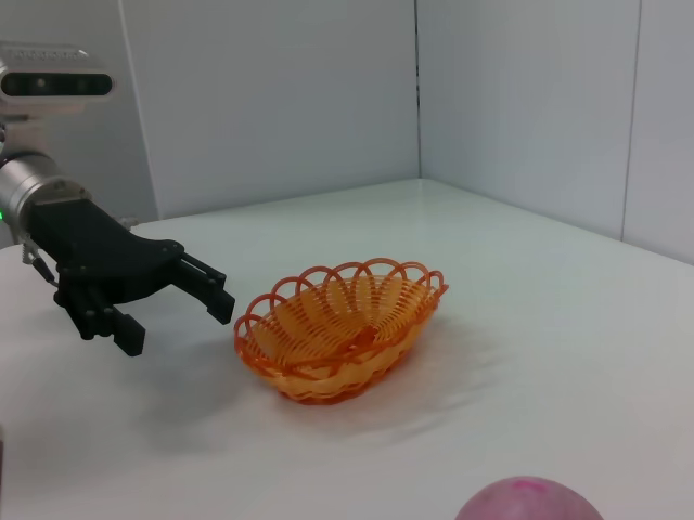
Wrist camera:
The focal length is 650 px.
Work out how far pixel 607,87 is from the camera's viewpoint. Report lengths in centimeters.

Estimated at 65.9 cm.

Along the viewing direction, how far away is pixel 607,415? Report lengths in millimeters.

Estimated at 385 mm.

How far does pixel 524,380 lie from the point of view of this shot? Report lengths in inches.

Roughly 16.8 in.

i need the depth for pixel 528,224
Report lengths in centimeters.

Pixel 528,224 sits about 75.3 cm away.

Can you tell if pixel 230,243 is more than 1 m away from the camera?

no

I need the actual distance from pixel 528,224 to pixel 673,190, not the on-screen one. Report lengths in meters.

I'd say 0.172 m.

